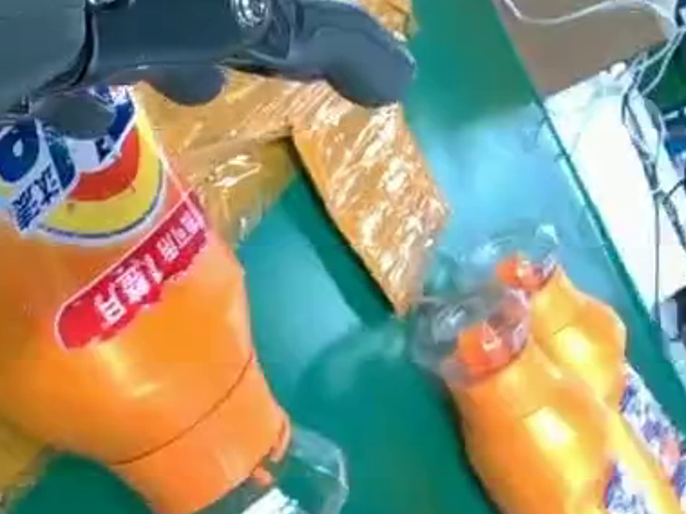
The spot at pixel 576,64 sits 788 millimeters from the camera.
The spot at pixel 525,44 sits 784 millimeters from the camera.
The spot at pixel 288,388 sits 334 millimeters from the camera.
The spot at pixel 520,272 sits 485 millimeters from the camera.
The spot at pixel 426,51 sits 594 millimeters from the camera.
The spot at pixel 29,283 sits 175 millimeters from the camera.
